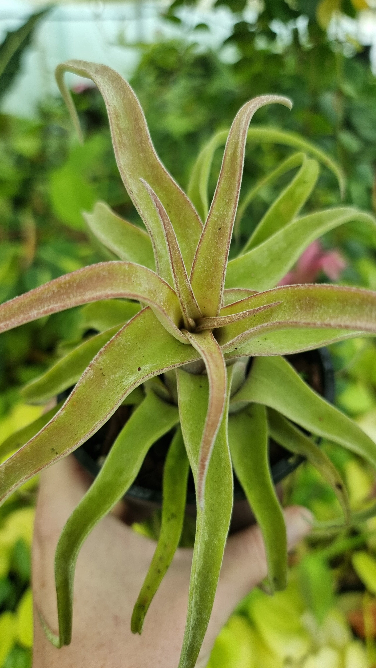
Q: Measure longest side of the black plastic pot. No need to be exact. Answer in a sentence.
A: End to end, the black plastic pot spans about 10 centimeters.
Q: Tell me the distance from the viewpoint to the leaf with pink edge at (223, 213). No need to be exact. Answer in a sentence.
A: The camera sees the leaf with pink edge at (223, 213) at a depth of 15 centimeters.
